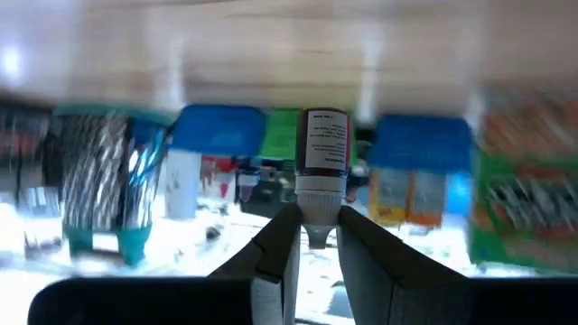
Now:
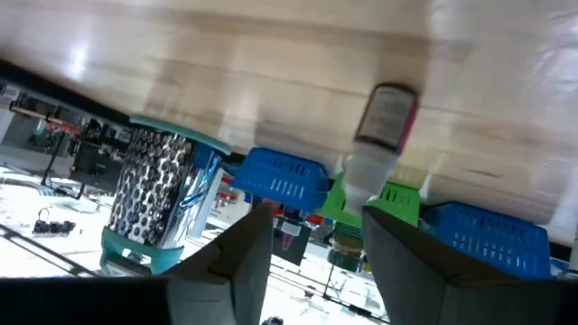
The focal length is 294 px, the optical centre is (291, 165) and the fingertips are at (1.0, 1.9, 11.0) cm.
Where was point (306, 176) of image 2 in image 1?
[243, 124]
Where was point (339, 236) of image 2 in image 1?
[287, 173]
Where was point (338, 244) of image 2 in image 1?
[289, 182]
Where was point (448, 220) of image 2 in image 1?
[383, 135]
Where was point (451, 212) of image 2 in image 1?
[385, 127]
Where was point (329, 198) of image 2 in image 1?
[269, 139]
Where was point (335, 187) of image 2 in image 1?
[273, 127]
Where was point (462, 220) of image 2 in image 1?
[396, 132]
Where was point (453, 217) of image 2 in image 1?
[387, 130]
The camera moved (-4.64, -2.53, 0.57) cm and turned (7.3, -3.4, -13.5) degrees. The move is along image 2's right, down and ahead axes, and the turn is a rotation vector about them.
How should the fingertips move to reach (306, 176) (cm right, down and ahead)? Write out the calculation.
Same point in image 1: (243, 124)
Lens distortion: small
With the camera's turn undone = (243, 124) rotated by (-7.3, 3.4, 13.5) degrees = (267, 154)
Parallax in x = 267 − 306 = -39 px
Pixels from centre = 267 − 291 = -24 px
Depth = (focal length × move right − pixels from centre × move ahead) / parallax = (294 × (-4.64) − (-24) × 0.57) / (-39) = (-1364.16 − (-13.68)) / (-39) = -1350.48 / (-39) = 34.6 cm
Right of the camera = (x − centre x) × depth / focal length = (306 − 291) × 34.6 / 294 = 1.8 cm
Down from the camera = (y − centre y) × depth / focal length = (176 − 165) × 34.6 / 294 = 1.3 cm
From the fingertips = (right, down, depth) − fingertips = (1.8, 1.3, 34.6) − (1.0, 1.9, 11.0) = (0.8, -0.6, 23.6) cm
Is that point where the fingertips would close? no
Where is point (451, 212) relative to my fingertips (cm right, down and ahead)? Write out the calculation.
Same point in image 1: (385, 127)
Lens distortion: small
With the camera's turn undone = (385, 127) rotated by (-7.3, 3.4, 13.5) degrees = (406, 189)
Parallax in x = 406 − 451 = -45 px
Pixels from centre = 406 − 291 = 115 px
Depth = (focal length × move right − pixels from centre × move ahead) / parallax = (294 × (-4.64) − 115 × 0.57) / (-45) = (-1364.16 − 65.55) / (-45) = -1429.71 / (-45) = 31.8 cm
Right of the camera = (x − centre x) × depth / focal length = (451 − 291) × 31.8 / 294 = 17.3 cm
Down from the camera = (y − centre y) × depth / focal length = (212 − 165) × 31.8 / 294 = 5.1 cm
From the fingertips = (right, down, depth) − fingertips = (17.3, 5.1, 31.8) − (1.0, 1.9, 11.0) = (16.3, 3.2, 20.8) cm
Is that point where the fingertips would close? no
